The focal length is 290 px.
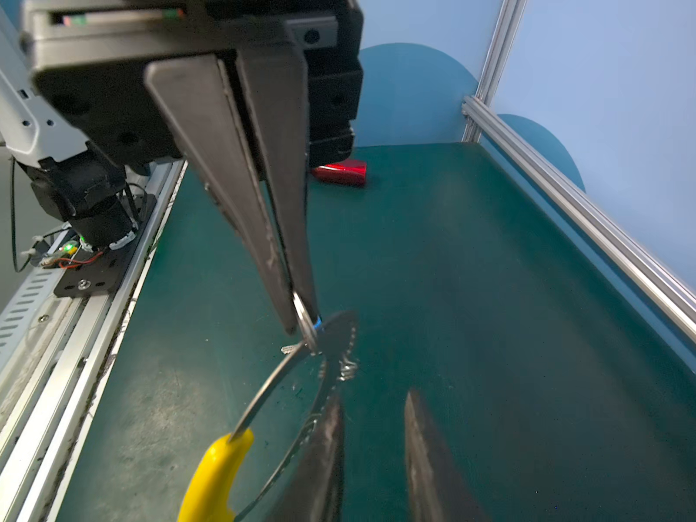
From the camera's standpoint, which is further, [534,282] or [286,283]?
[534,282]

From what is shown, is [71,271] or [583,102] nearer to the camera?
[71,271]

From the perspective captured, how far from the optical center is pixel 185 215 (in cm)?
52.4

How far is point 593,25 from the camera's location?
0.435 m

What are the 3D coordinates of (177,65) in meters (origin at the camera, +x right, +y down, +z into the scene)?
(-0.046, -0.050, 0.079)

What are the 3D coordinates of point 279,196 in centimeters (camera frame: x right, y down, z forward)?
(-1.9, -1.7, 8.3)

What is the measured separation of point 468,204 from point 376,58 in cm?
36.7

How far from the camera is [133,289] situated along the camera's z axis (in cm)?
43.6

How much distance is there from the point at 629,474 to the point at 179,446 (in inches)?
17.85

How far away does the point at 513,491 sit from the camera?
0.288 m

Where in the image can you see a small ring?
(306, 325)

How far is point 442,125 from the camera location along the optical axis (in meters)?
0.744

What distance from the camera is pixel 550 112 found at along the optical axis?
54.3 cm

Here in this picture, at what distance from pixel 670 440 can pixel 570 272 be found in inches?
8.99

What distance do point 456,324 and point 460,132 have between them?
57.5 cm

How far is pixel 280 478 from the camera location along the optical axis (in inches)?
11.65

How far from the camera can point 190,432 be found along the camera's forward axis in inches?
12.56

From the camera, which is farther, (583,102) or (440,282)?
(583,102)
